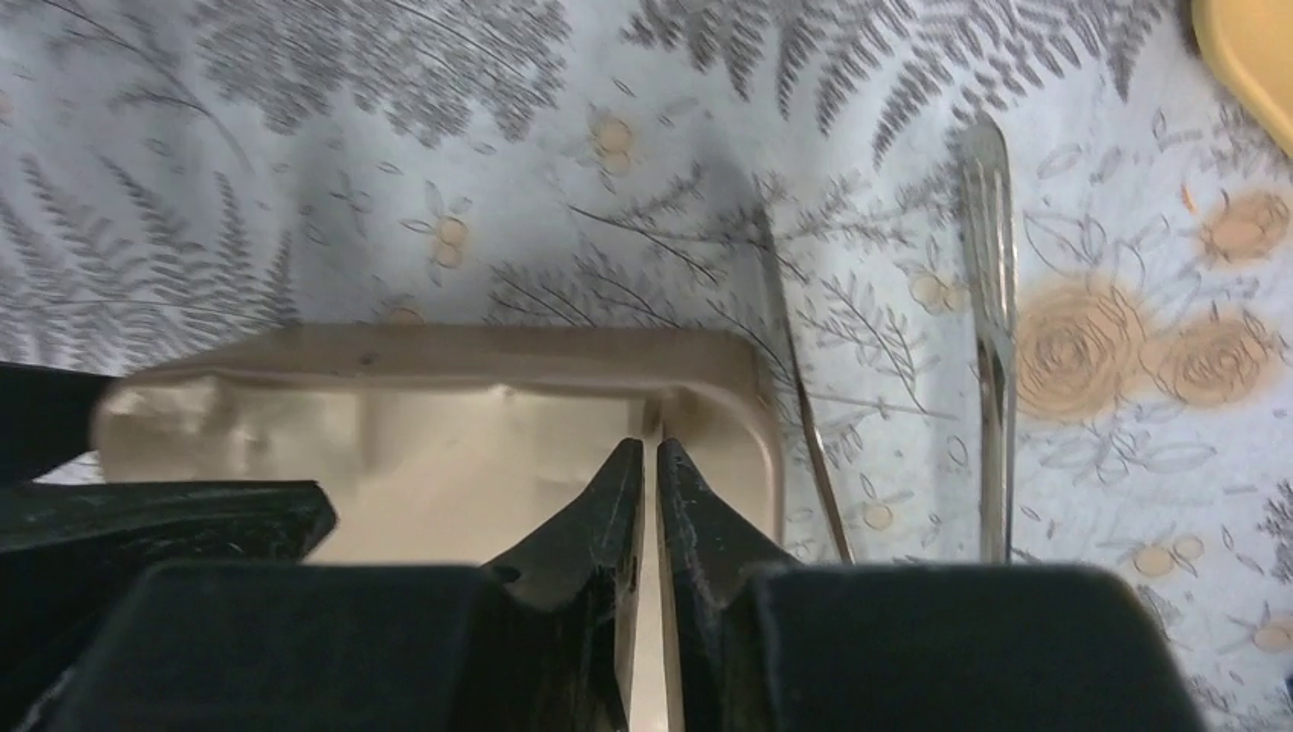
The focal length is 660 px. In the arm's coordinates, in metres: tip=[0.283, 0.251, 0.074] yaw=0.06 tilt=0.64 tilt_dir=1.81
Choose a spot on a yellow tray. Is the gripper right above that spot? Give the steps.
Yellow tray: pixel (1254, 75)
Where the gripper would land: (679, 377)
Gap right in the picture ≈ 0.149 m
Gap up in the picture ≈ 0.087 m
Picture right, in the arm's axes = (cos(yaw), sin(yaw)) = (cos(0.06), sin(0.06)) = (0.998, 0.060)
Picture up, in the arm's axes = (-sin(yaw), cos(yaw)) = (-0.060, 0.998)
Move = gap right × picture right + gap up × picture up = 0.149 × (0.998, 0.060) + 0.087 × (-0.060, 0.998) = (0.143, 0.096) m
Target = tip + move = (0.283, 0.251) + (0.143, 0.096) = (0.426, 0.347) m
Length of the move = √(0.143² + 0.096²) = 0.172 m
Lined up (within 0.02 m)? 0.172 ≥ 0.02, so no
